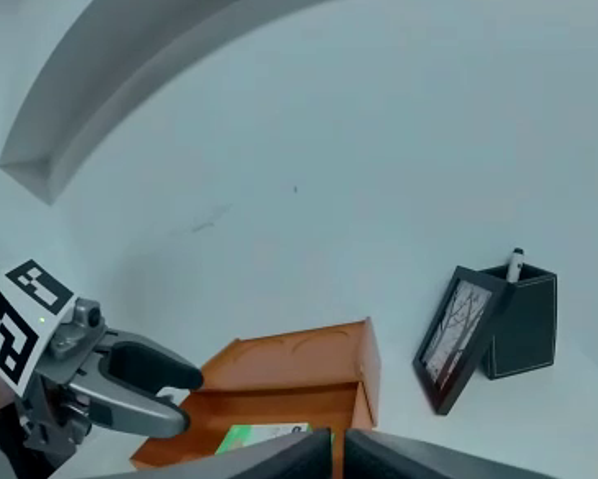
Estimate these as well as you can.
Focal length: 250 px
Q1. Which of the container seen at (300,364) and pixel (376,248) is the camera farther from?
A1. pixel (376,248)

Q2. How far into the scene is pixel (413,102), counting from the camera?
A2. 32.0 cm

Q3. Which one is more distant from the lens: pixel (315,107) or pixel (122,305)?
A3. pixel (122,305)

